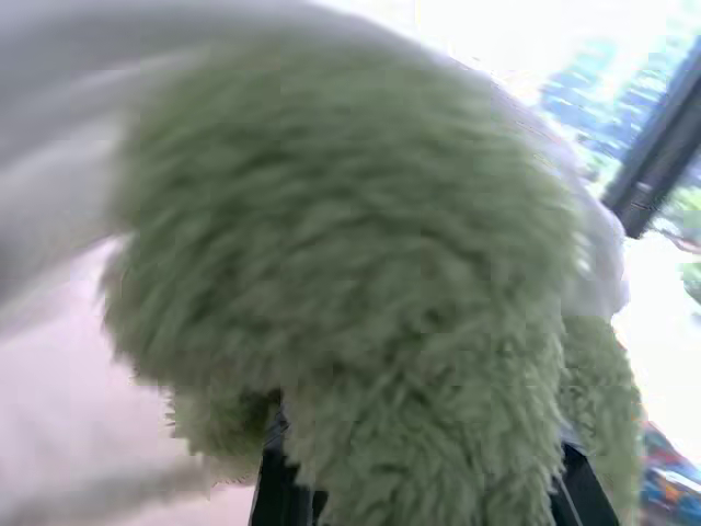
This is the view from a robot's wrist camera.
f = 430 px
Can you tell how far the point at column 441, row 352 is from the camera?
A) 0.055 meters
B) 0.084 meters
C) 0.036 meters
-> A)
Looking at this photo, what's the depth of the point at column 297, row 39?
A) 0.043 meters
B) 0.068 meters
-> B)
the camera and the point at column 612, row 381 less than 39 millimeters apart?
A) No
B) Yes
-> A)
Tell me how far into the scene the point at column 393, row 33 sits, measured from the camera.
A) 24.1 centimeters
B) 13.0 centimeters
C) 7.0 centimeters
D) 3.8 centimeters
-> C)
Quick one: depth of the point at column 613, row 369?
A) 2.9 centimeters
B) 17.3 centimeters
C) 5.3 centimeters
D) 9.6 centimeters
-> D)
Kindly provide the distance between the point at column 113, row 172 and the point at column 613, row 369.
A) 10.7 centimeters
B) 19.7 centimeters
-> A)
